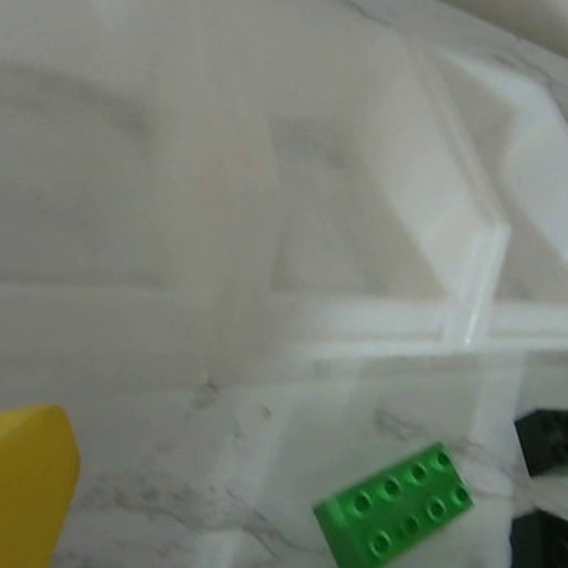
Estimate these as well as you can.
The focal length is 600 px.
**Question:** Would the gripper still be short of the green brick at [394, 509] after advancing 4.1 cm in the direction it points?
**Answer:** yes

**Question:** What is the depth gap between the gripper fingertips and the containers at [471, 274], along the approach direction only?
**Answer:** 178 mm

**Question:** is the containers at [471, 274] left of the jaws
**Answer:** no

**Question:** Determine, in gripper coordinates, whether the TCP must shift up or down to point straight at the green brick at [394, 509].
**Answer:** down

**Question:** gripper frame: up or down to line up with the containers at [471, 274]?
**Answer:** down

